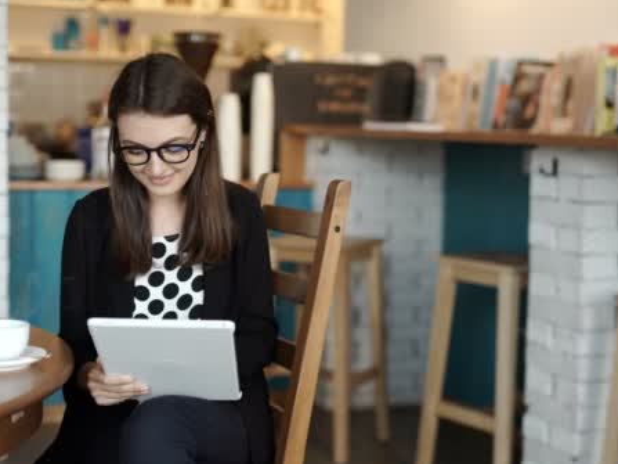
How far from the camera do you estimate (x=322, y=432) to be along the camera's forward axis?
161 inches

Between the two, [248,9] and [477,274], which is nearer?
[477,274]

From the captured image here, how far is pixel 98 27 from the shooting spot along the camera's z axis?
22.0 ft

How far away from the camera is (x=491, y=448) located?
3938 mm

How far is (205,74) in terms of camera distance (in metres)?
4.23

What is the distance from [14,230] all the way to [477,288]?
1.69 m

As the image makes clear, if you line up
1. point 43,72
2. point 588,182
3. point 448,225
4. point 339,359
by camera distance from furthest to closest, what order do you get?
point 43,72
point 448,225
point 339,359
point 588,182

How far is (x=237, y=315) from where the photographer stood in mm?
2107

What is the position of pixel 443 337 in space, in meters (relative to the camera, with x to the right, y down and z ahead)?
(0.41, 0.32, 3.45)

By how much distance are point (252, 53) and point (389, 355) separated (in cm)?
308

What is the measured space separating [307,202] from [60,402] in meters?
1.19

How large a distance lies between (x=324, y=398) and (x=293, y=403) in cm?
249

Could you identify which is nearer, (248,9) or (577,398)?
(577,398)

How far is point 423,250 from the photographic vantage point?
454 centimetres

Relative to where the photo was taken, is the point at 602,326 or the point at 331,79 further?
the point at 331,79

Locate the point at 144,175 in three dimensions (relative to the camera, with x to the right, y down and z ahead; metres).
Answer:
(-0.29, -0.10, 2.02)

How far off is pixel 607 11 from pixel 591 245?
106 cm

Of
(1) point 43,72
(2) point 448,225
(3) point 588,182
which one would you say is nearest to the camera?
(3) point 588,182

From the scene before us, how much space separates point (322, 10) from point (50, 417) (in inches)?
162

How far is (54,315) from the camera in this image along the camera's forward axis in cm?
397

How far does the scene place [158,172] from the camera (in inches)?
78.8

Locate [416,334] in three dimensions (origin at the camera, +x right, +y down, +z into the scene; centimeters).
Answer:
(44, 41, 459)

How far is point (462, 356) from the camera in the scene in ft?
14.4
